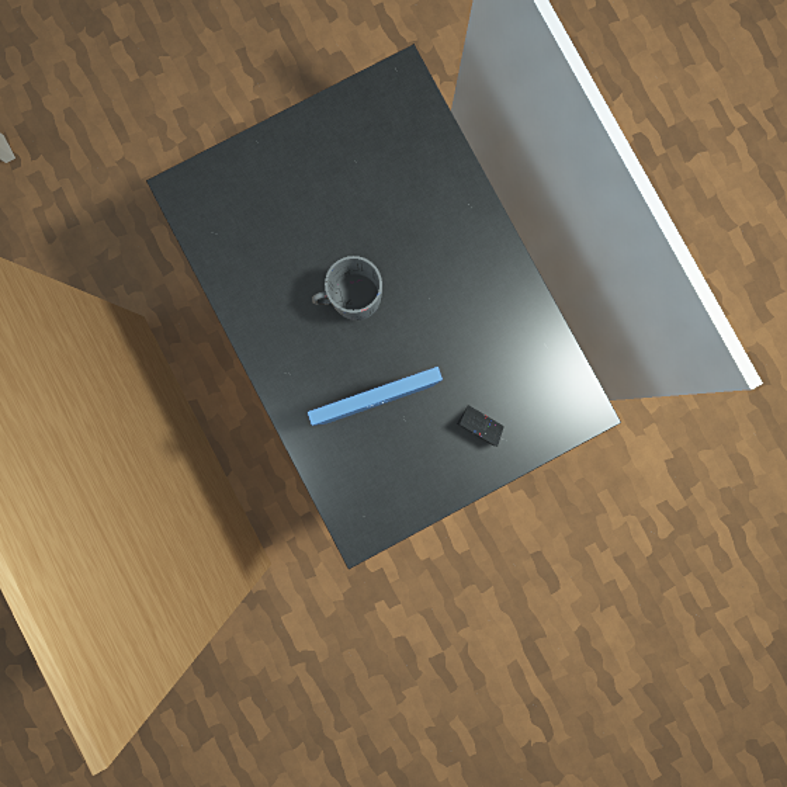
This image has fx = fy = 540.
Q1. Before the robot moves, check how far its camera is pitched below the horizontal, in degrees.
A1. About 87°.

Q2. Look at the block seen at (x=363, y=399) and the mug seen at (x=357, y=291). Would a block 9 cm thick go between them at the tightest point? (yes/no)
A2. Yes.

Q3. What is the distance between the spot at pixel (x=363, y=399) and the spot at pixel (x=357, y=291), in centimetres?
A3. About 27 cm.

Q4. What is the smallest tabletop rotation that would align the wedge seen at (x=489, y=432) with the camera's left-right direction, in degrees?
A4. About 31°.

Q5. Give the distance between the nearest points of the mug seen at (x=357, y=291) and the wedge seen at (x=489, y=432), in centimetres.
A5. About 24 cm.

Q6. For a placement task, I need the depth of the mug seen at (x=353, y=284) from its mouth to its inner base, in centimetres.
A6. About 9 cm.

